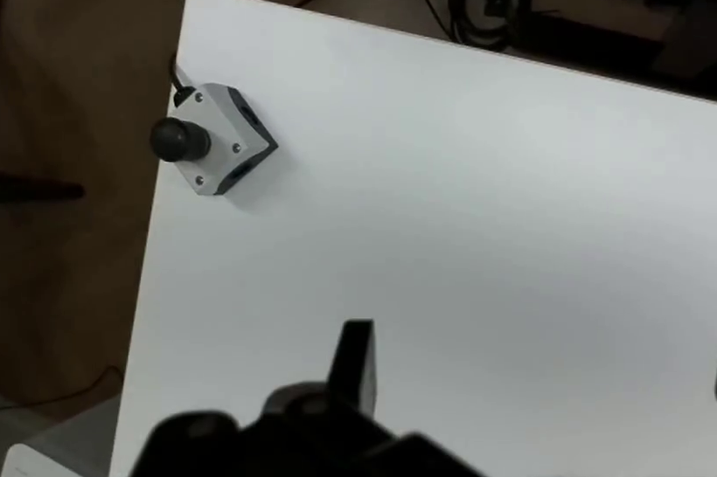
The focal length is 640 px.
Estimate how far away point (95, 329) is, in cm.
155.5
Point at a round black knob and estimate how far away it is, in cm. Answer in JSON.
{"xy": [180, 138], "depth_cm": 54.4}
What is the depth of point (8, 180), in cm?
139.8
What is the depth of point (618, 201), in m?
0.57
